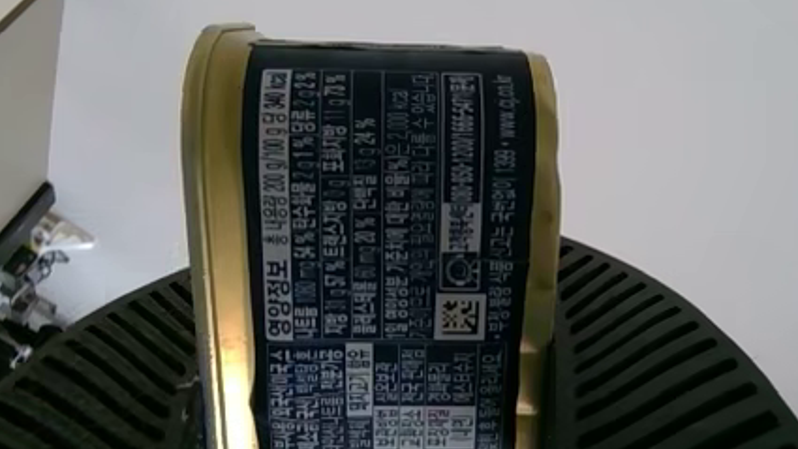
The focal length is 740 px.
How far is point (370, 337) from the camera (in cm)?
9.9
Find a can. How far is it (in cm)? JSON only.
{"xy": [374, 190], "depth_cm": 9.4}
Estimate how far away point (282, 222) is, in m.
0.09
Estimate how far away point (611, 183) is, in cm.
75.3
